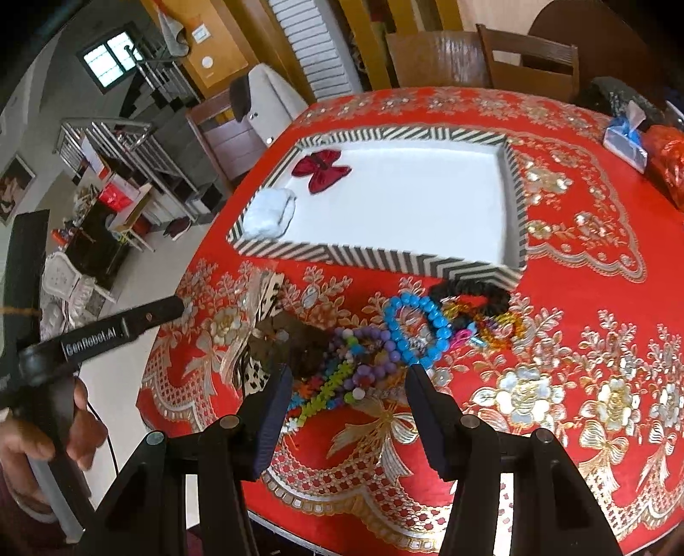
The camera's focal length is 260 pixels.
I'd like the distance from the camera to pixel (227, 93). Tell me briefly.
Seen from the camera, pixel (227, 93) lies at a depth of 67.0 cm.

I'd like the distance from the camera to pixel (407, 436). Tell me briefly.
Seen from the camera, pixel (407, 436) lies at a depth of 17.9 cm.

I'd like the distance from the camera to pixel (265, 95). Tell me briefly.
Seen from the camera, pixel (265, 95) lies at a depth of 67.8 cm.

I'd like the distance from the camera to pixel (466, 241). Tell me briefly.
Seen from the camera, pixel (466, 241) lies at a depth of 23.7 cm.

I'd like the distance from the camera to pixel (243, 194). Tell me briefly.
Seen from the camera, pixel (243, 194) lies at a depth of 42.1 cm.

